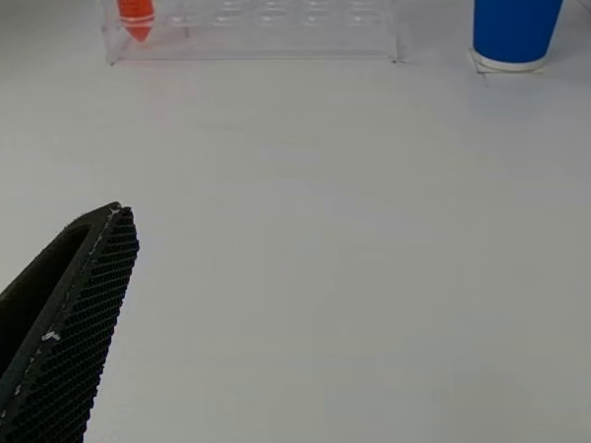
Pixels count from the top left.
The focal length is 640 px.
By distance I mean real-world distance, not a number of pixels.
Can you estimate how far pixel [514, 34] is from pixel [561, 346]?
283 mm
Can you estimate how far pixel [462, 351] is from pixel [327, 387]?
62 mm
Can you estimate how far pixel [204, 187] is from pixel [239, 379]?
149 mm
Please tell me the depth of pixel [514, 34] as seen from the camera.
476 mm
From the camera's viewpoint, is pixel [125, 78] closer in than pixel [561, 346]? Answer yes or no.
no
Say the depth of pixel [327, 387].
264 mm
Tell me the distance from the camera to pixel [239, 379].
269 mm
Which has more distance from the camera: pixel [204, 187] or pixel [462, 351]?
pixel [204, 187]
